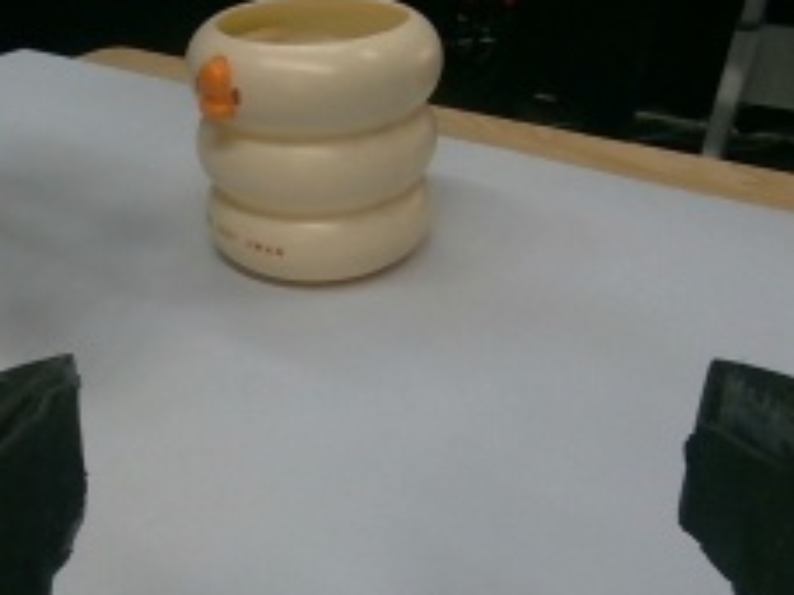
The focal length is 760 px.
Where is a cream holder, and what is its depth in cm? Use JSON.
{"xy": [316, 68], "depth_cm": 26.8}
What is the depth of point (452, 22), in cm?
170.8
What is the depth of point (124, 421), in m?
0.263
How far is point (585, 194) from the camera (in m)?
0.385
